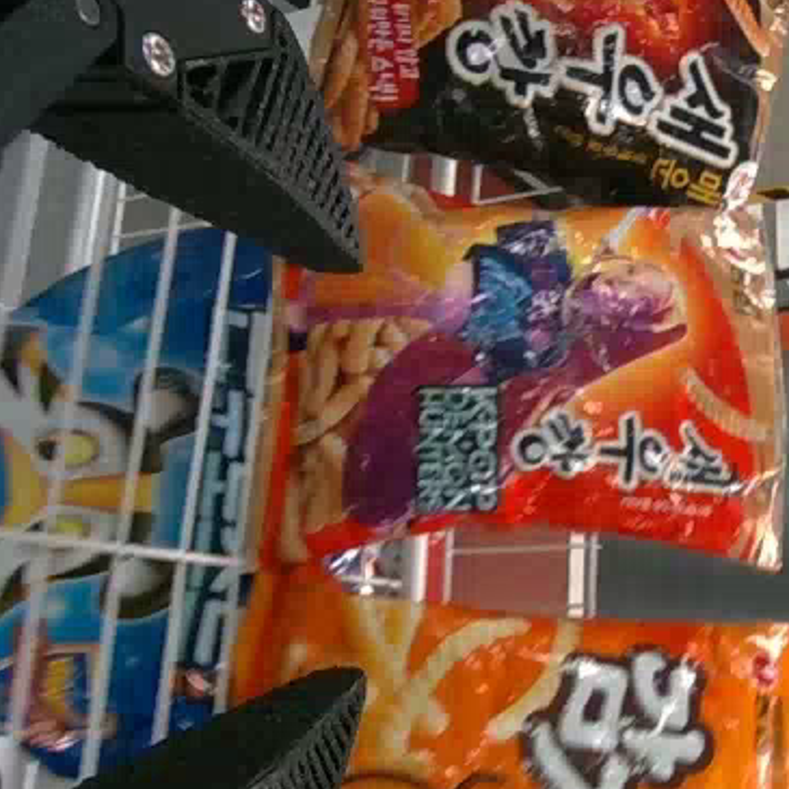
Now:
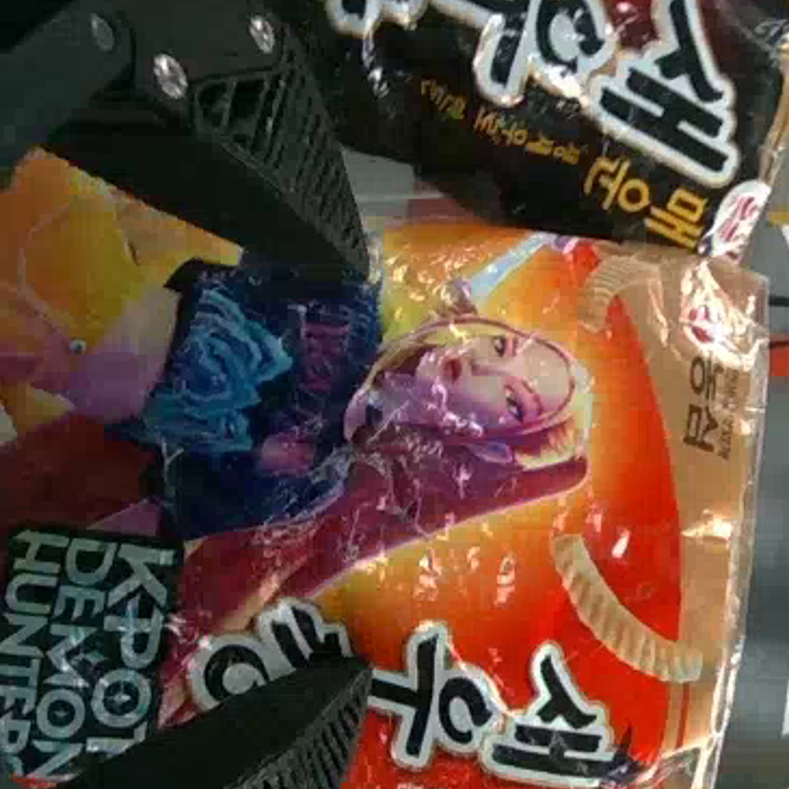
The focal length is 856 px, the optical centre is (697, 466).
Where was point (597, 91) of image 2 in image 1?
[654, 121]
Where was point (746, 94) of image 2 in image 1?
[737, 111]
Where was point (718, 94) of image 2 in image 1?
[721, 113]
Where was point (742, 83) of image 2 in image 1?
[734, 104]
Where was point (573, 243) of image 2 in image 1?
[654, 210]
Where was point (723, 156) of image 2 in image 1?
[728, 149]
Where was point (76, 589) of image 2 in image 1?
[452, 412]
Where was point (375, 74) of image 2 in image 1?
[531, 126]
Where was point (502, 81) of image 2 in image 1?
[602, 122]
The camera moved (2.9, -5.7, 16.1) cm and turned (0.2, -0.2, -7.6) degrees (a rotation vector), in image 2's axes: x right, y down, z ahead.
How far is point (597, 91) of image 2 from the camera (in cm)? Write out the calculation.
Same point in image 1: (654, 121)
Lens distortion: small
Without the rotation = (654, 121) rotated by (-0.2, 0.2, 7.6) degrees = (703, 122)
Disparity in x = 703 - 597 = 106 px
Pixels from centre = 703 - 697 = 6 px
Depth = (focal length * move right - pixels from centre * move ahead) / disparity = (856 * 2.9 - 6 * 16.1) / 106 = (2482.4 - 96.6) / 106 = 2385.8 / 106 = 22.5 cm
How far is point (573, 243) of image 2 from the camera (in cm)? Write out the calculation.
Same point in image 1: (654, 210)
Lens distortion: small
Without the rotation = (654, 210) rotated by (-0.2, 0.2, 7.6) degrees = (691, 210)
Disparity in x = 691 - 573 = 118 px
Pixels from centre = 691 - 697 = -6 px
Depth = (focal length * move right - pixels from centre * move ahead) / disparity = (856 * 2.9 - (-6) * 16.1) / 118 = (2482.4 - (-96.6)) / 118 = 2579 / 118 = 21.9 cm
